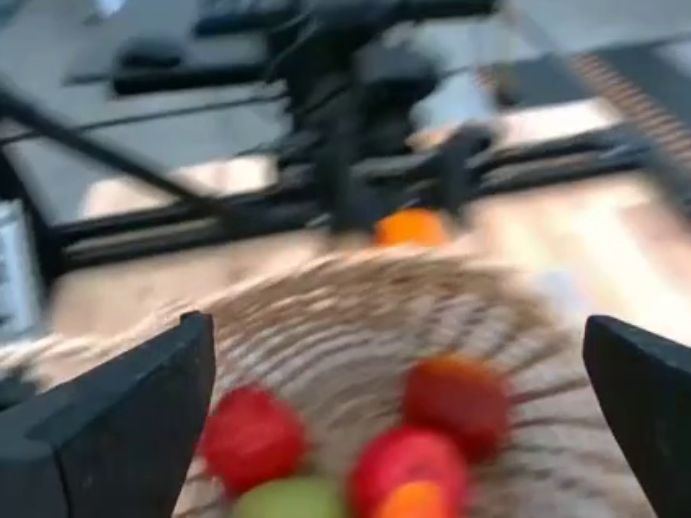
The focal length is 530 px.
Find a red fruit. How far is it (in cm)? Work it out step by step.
Pixel: (252, 443)
Edge pixels: (203, 455), (298, 418)
Apparent size = √((298 − 203)² + (455 − 418)²) = 102 px
True size ≈ 6.9 cm
Depth = focal length × true size / apparent size = 530 × 6.9 / 102 = 35.9 cm
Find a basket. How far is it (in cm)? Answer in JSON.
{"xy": [327, 327], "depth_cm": 38.3}
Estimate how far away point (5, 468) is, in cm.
5.0
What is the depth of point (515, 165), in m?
0.692
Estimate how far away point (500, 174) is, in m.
0.676
